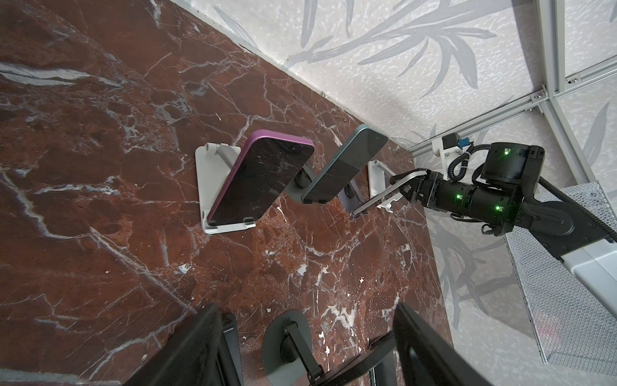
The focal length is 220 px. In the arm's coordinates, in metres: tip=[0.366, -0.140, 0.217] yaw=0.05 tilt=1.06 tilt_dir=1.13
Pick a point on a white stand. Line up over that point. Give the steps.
White stand: pixel (215, 156)
Where the gripper would land: (183, 305)
Error right in the image ≈ 0.002 m
Error up in the image ≈ 0.172 m
Image right, in the arm's axes = (cos(yaw), sin(yaw)) = (cos(0.05), sin(0.05)) = (0.999, 0.050)
Image up, in the arm's axes = (-sin(yaw), cos(yaw)) = (-0.050, 0.999)
Move = error right × image right + error up × image up = 0.002 × (0.999, 0.050) + 0.172 × (-0.050, 0.999) = (-0.007, 0.172) m
Target = tip + move = (0.366, -0.140) + (-0.007, 0.172) = (0.359, 0.032) m
Distance to move = √((-0.007)² + 0.172²) = 0.172 m
Lined up to begin with (within 0.02 m)? 0.172 ≥ 0.02, so no
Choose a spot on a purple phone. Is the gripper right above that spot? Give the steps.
Purple phone: pixel (275, 154)
Where the gripper would land: (183, 305)
Error right in the image ≈ 0.020 m
Error up in the image ≈ 0.118 m
Image right, in the arm's axes = (cos(yaw), sin(yaw)) = (cos(0.05), sin(0.05)) = (0.999, 0.050)
Image up, in the arm's axes = (-sin(yaw), cos(yaw)) = (-0.050, 0.999)
Move = error right × image right + error up × image up = 0.020 × (0.999, 0.050) + 0.118 × (-0.050, 0.999) = (0.014, 0.119) m
Target = tip + move = (0.366, -0.140) + (0.014, 0.119) = (0.380, -0.021) m
Distance to move = √(0.014² + 0.119²) = 0.120 m
Lined up (within 0.02 m)? 0.120 ≥ 0.02, so no
